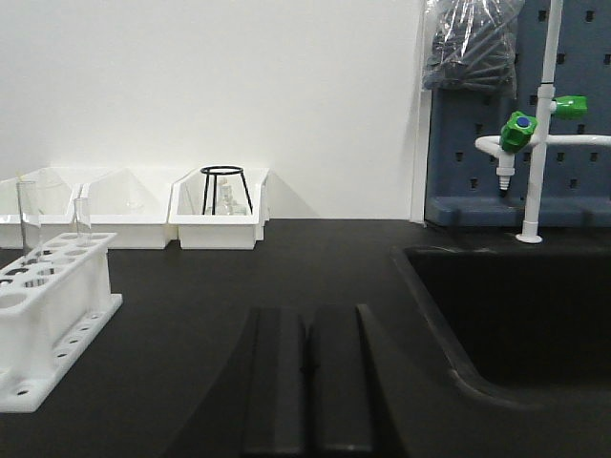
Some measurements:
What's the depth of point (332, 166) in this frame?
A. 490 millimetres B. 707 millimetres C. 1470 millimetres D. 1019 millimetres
D
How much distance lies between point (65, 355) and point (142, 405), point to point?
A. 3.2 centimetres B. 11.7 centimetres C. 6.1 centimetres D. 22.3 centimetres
B
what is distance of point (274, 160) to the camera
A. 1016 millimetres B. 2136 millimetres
A
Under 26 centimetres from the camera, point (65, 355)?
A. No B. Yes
A
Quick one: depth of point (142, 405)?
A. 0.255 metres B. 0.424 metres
B
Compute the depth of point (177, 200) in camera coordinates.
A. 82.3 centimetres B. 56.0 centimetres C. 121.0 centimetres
A
